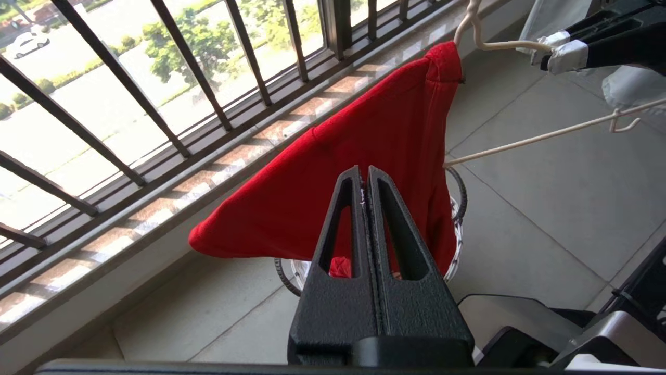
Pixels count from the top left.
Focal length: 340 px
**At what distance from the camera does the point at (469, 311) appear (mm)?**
735 millimetres

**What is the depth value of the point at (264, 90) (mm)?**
888 millimetres

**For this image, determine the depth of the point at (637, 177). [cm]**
110.1 centimetres

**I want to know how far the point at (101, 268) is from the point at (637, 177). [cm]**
161.4 centimetres

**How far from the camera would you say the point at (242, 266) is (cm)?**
108.5 centimetres

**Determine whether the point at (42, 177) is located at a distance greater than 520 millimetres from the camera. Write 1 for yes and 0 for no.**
1

